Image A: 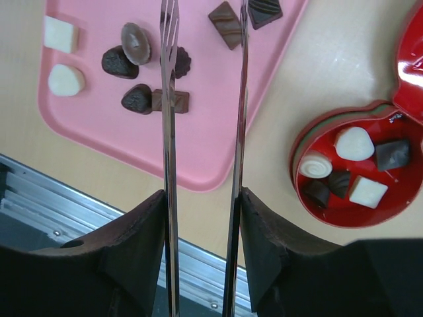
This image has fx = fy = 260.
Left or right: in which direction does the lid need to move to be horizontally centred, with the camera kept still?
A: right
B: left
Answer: B: left
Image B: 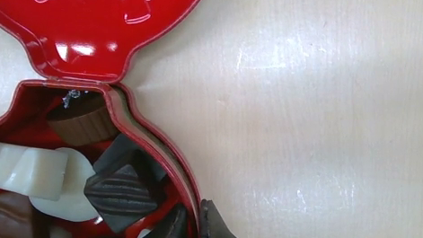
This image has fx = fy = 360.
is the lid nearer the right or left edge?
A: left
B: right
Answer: A: left
